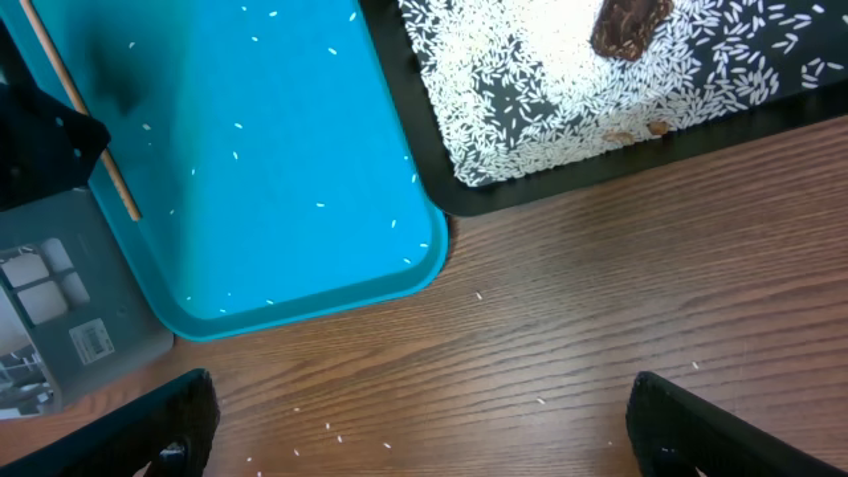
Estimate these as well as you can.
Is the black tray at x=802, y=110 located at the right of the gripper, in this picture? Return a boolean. true
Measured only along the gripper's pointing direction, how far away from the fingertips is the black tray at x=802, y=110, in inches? 5.9in
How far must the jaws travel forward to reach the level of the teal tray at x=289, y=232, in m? 0.239m
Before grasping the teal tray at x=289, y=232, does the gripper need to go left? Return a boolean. true
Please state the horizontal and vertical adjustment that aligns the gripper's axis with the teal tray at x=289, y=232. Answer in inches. 4.1in to the left; 2.6in down
